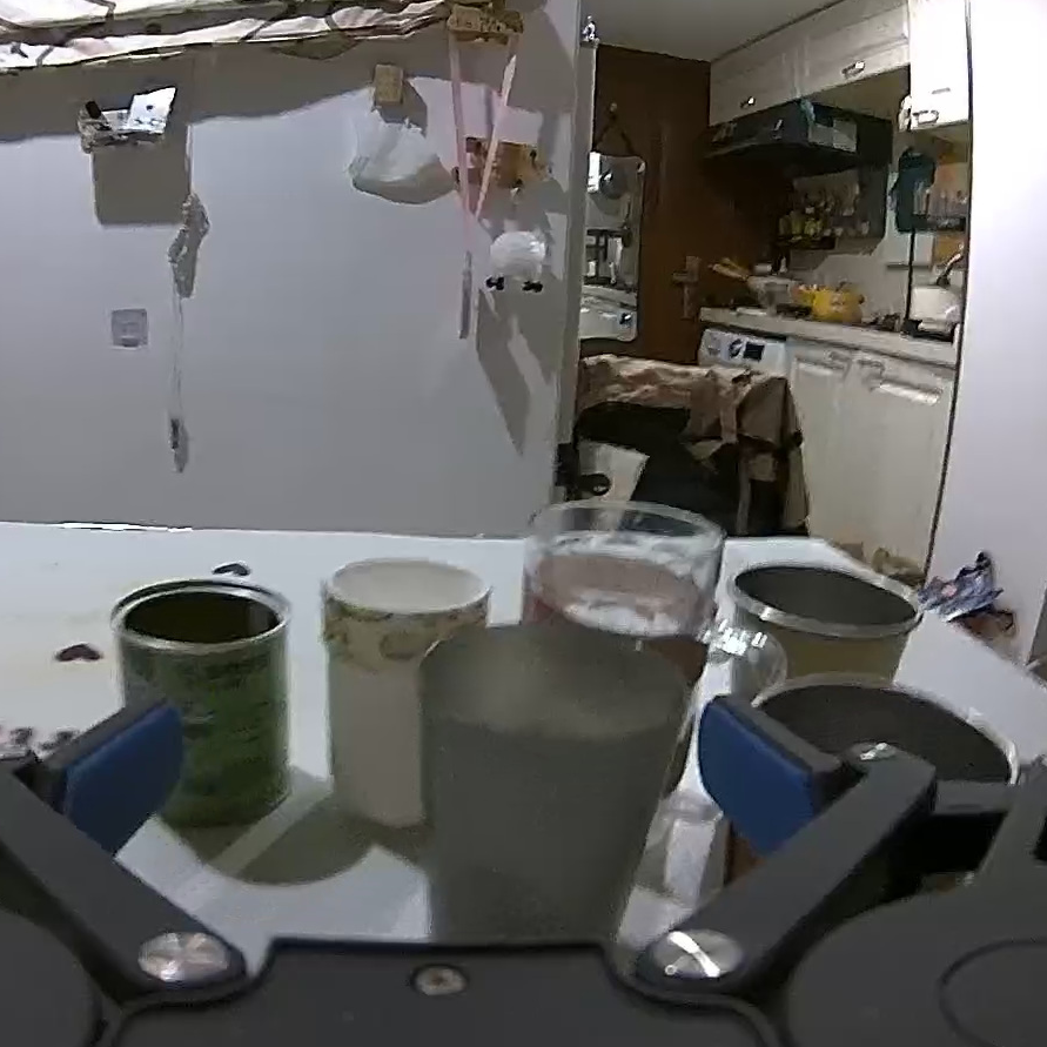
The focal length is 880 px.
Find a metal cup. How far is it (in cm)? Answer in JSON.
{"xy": [549, 726], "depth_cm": 21.0}
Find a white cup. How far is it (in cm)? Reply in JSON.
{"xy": [386, 609], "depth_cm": 30.3}
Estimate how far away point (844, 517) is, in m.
2.243
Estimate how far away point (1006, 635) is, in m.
1.533
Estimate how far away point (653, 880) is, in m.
0.306
